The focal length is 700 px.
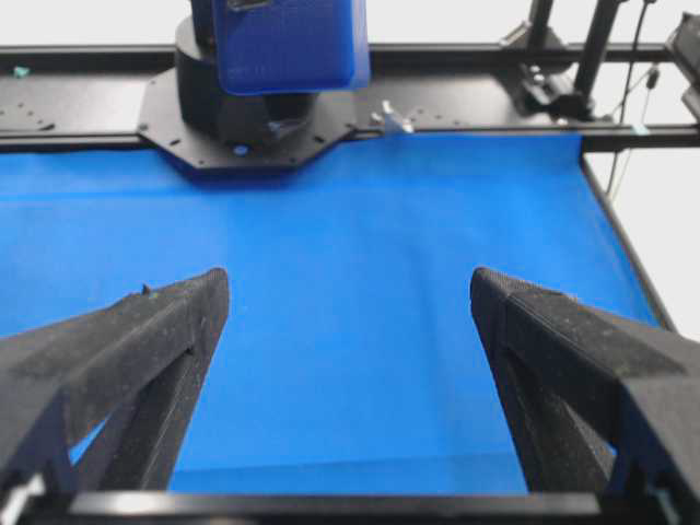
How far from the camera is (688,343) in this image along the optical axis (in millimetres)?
103

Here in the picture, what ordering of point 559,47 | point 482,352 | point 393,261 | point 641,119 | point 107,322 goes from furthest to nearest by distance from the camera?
point 559,47
point 641,119
point 393,261
point 482,352
point 107,322

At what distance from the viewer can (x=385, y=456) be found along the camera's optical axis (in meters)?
0.426

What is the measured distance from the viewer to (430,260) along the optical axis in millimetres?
549

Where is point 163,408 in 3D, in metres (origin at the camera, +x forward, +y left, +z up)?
(0.136, 0.034, -0.029)

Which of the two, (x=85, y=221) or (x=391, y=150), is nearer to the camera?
(x=85, y=221)

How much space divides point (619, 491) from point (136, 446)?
85 mm

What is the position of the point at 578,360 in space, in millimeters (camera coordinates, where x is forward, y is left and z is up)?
(100, -35, -15)

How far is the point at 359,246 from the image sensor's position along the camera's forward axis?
1.826 feet

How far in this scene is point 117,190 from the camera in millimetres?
590

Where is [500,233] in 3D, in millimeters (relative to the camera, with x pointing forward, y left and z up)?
(574, -134, 21)

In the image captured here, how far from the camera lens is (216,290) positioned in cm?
15.8

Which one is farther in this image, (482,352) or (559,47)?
(559,47)

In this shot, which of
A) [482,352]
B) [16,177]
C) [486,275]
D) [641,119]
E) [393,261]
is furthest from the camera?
[641,119]

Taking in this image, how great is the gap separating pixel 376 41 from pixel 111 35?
0.994ft

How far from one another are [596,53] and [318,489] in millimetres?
527

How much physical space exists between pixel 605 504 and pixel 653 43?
2.719 feet

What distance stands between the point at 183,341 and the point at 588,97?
677 mm

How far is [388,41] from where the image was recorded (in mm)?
771

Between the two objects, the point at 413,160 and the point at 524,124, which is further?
the point at 524,124

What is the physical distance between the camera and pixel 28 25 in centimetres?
80.2

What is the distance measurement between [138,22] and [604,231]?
57.5 cm

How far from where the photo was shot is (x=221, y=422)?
0.438 m
